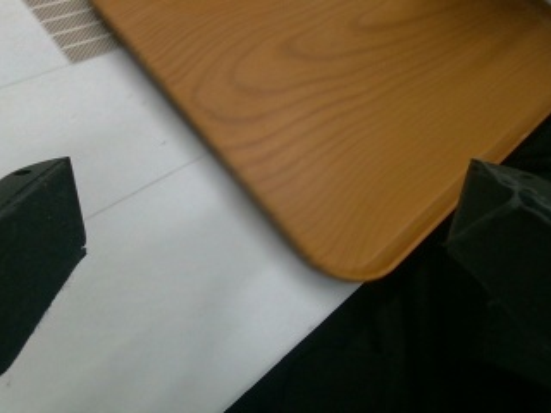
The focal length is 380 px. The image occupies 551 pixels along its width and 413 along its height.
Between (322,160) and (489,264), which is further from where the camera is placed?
(322,160)

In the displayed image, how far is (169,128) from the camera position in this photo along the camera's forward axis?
20.8 centimetres

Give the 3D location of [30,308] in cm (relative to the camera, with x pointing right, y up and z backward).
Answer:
(-4.7, -2.0, -6.7)

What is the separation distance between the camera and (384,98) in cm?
26.6

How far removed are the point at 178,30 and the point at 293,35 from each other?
82 millimetres

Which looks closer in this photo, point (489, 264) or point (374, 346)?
point (489, 264)

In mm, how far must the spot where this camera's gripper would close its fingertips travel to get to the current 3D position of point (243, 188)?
98

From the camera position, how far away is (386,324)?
7.66 inches

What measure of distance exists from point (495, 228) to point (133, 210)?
153 millimetres

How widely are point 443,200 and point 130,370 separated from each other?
0.648 ft

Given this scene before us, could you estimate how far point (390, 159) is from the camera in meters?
0.24

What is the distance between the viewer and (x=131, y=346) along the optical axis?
0.498ft

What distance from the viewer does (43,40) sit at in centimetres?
20.8

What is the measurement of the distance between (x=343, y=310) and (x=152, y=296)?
0.307ft

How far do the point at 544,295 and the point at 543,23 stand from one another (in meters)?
0.42

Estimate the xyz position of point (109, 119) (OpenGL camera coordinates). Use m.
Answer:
(-0.092, 0.048, -0.198)

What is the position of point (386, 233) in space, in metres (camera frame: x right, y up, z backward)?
(0.061, -0.015, -0.216)

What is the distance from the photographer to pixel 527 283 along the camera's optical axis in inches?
2.75

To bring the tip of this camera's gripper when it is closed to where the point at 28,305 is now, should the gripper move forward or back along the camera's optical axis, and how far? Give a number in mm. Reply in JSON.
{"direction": "back", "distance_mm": 41}

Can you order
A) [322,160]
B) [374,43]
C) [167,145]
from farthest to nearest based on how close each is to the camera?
[374,43], [322,160], [167,145]

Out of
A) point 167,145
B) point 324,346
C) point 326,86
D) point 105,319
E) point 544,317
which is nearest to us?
point 544,317

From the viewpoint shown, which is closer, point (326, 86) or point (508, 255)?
point (508, 255)

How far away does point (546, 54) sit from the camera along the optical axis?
1.163ft

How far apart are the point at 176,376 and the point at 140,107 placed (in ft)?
0.47

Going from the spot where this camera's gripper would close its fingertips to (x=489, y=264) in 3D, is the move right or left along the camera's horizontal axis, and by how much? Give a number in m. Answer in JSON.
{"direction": "right", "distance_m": 0.047}

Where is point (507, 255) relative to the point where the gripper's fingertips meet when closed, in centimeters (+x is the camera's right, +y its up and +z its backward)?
(4.8, -1.4, 3.4)

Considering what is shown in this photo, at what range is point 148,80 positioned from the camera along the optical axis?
0.22 m
